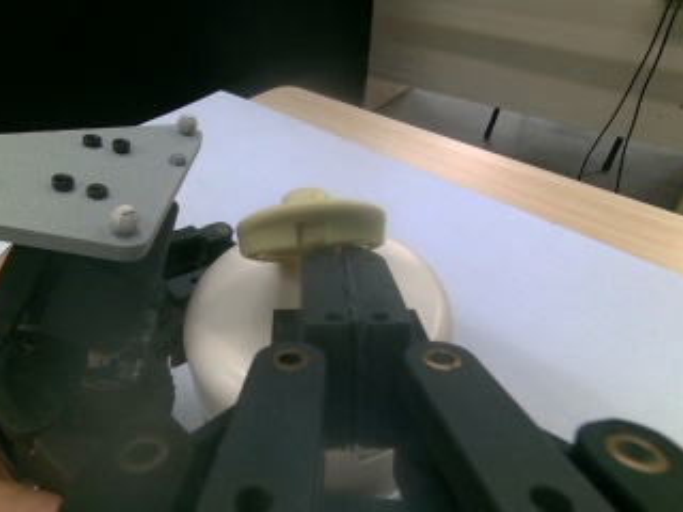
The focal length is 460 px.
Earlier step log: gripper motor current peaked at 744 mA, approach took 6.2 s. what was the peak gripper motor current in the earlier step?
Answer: 744 mA
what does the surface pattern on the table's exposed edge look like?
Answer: It has a light wood-grain look.
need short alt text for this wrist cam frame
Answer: A dark gripper holds a pale yellow disc-shaped part above a rounded white object on a table.
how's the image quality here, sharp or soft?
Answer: A bit soft and grainy
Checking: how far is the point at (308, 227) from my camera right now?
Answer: 9.7 centimeters
